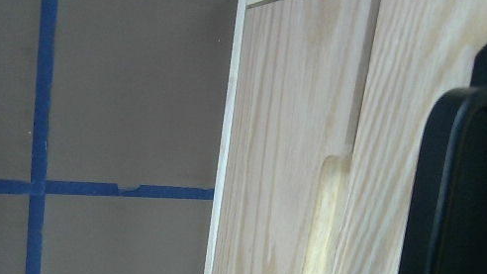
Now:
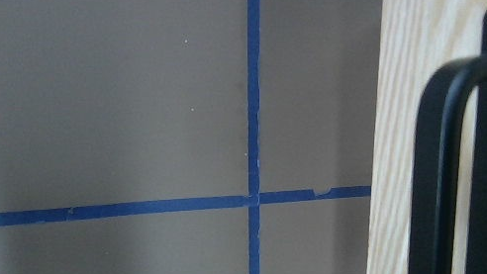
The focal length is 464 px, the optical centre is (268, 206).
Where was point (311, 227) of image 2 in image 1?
[111, 227]
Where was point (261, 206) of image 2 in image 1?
[47, 196]
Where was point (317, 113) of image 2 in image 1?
[127, 98]
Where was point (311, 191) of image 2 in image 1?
[114, 185]
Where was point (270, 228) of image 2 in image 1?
[58, 224]
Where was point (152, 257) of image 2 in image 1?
out of view
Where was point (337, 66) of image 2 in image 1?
[156, 50]
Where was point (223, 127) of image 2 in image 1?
[0, 95]
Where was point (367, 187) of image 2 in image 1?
[185, 190]
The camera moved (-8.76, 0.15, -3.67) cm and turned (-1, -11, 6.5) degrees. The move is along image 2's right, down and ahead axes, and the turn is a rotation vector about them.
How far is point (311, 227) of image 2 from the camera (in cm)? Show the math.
In image 1: (111, 227)
Lens distortion: small
With the camera's turn undone = (111, 227) rotated by (1, 11, -6.5) degrees = (208, 230)
Disparity in x = 208 − 311 = -103 px
Pixels from centre = 208 − 268 = -60 px
Depth = (focal length × move right − pixels from centre × move ahead) / disparity = (464 × (-8.76) − (-60) × (-3.67)) / (-103) = (-4064.64 − 220.2) / (-103) = -4284.84 / (-103) = 41.6 cm
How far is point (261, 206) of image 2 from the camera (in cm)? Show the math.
In image 1: (47, 196)
Lens distortion: small
With the camera's turn undone = (47, 196) rotated by (1, 11, -6.5) degrees = (148, 207)
Disparity in x = 148 − 261 = -113 px
Pixels from centre = 148 − 268 = -120 px
Depth = (focal length × move right − pixels from centre × move ahead) / disparity = (464 × (-8.76) − (-120) × (-3.67)) / (-113) = (-4064.64 − 440.4) / (-113) = -4505.04 / (-113) = 39.9 cm
